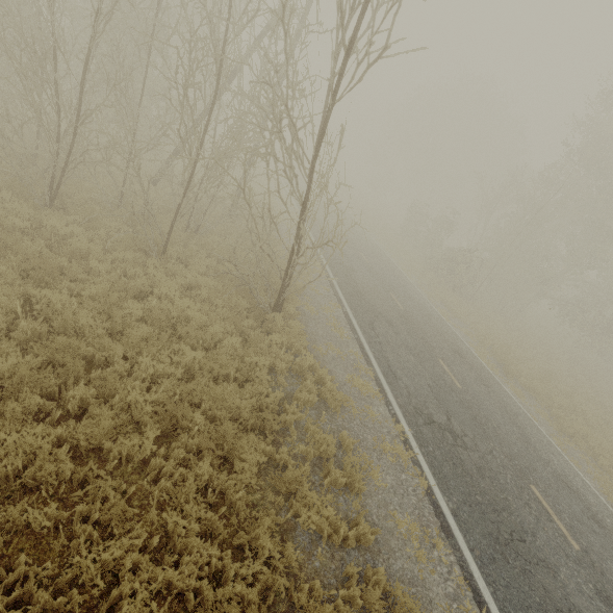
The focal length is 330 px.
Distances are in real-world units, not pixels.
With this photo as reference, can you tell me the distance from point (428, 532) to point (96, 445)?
6.32 metres

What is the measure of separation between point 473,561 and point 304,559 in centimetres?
356

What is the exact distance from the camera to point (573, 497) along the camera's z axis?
32.4 feet

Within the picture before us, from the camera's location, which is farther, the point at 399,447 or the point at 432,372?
the point at 432,372

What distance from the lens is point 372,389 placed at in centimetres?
972

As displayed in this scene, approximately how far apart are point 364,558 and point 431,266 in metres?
23.1

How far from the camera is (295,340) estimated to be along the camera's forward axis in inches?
378

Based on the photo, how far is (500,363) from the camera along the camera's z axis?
17.3m

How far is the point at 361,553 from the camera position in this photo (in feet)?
19.2

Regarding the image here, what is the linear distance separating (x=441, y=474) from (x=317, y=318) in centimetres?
596

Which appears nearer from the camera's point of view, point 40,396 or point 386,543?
point 40,396

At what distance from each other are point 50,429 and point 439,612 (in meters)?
6.84

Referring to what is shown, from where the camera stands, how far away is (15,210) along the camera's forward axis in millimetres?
8317

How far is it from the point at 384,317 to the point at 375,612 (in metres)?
10.4

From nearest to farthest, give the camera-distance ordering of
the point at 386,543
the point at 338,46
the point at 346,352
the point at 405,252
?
the point at 386,543 → the point at 338,46 → the point at 346,352 → the point at 405,252

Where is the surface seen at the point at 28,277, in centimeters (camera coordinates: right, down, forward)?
(-611, -64, 714)

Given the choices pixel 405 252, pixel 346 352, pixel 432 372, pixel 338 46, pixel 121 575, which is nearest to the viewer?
pixel 121 575

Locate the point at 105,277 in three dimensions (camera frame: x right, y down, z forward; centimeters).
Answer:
(-506, -73, 822)

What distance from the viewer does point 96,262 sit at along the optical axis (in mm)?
8285

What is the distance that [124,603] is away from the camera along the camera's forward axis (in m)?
3.89

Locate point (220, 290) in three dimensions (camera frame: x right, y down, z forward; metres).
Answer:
(-2.69, -0.49, 10.25)

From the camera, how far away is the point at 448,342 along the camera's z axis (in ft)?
50.6
